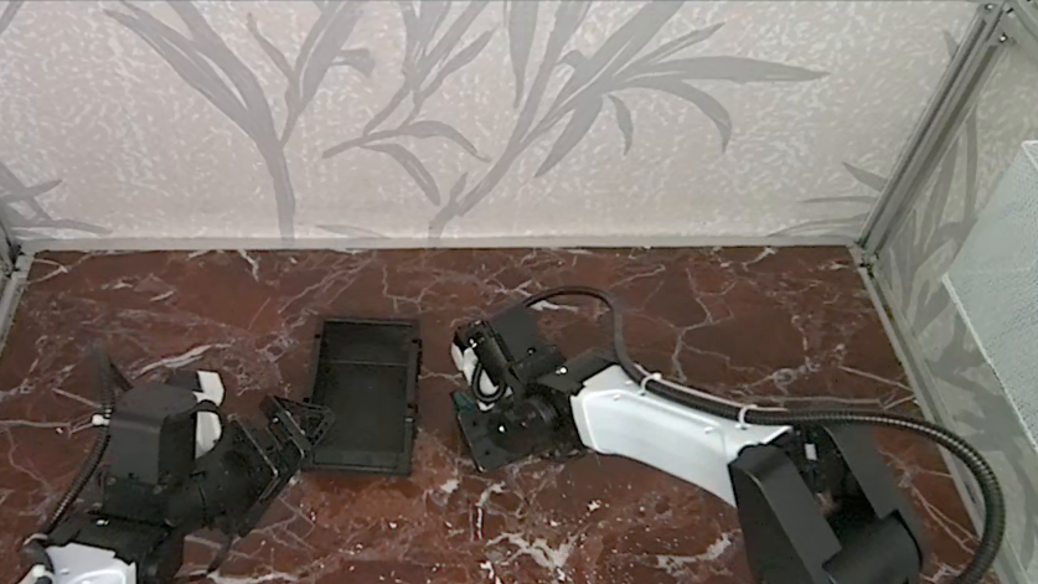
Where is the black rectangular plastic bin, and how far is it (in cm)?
(324, 432), 81.7 cm
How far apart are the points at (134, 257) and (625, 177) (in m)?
0.666
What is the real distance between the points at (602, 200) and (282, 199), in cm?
43.1
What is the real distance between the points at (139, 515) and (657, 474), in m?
0.586
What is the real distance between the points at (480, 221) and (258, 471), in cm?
59.3
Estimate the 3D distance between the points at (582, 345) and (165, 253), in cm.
56.8
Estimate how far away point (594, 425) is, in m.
0.718
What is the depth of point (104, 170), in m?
1.183
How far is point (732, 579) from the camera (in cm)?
93.5
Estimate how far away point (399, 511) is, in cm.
98.4
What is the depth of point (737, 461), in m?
0.562
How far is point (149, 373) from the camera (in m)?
1.105
